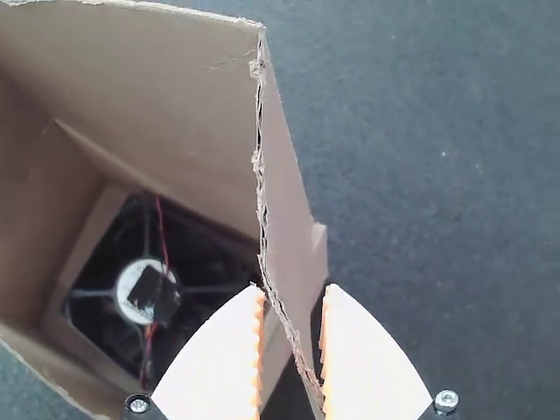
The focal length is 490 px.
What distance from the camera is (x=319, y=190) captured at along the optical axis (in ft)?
1.023

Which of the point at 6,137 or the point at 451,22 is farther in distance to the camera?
the point at 451,22

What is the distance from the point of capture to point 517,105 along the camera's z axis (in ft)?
1.063

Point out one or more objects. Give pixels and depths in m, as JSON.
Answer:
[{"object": "cooling fan", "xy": [144, 293], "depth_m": 0.261}]

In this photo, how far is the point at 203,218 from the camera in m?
0.285

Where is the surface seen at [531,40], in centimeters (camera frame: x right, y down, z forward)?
(22.0, -16.2, 35.0)

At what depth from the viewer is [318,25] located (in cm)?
37.0

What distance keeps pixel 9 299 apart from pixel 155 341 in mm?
106

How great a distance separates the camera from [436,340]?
0.874 feet

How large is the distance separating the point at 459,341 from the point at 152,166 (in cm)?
20.3

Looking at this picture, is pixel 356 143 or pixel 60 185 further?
pixel 356 143

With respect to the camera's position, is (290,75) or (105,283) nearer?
(105,283)

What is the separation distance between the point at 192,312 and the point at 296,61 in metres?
0.207

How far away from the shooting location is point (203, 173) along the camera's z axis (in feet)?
0.740

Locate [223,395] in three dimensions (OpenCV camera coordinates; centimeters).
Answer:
(-1.5, 4.2, 10.7)

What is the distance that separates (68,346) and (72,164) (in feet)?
0.399

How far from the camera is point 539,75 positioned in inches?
13.15

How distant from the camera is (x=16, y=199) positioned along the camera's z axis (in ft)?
0.793
